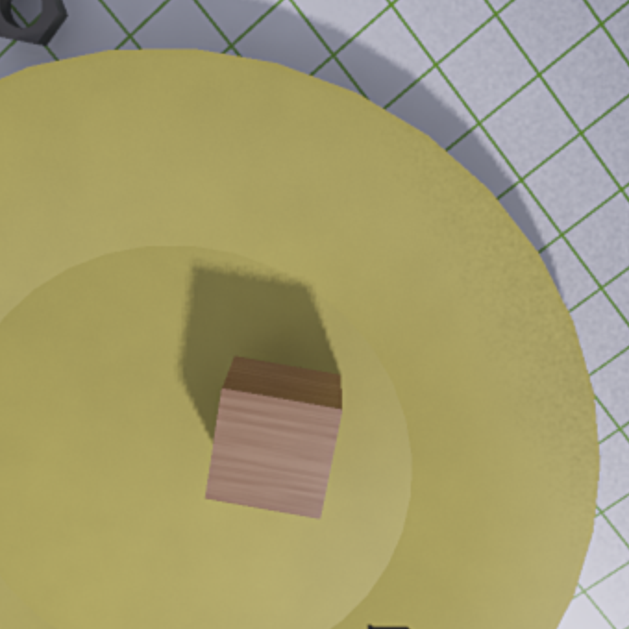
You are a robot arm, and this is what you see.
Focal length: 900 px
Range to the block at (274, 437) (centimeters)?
roughly 25.7 cm

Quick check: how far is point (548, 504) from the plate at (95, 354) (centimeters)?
roughly 15.3 cm

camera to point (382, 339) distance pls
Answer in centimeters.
roughly 28.4 cm

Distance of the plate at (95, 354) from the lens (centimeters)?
roughly 28.8 cm

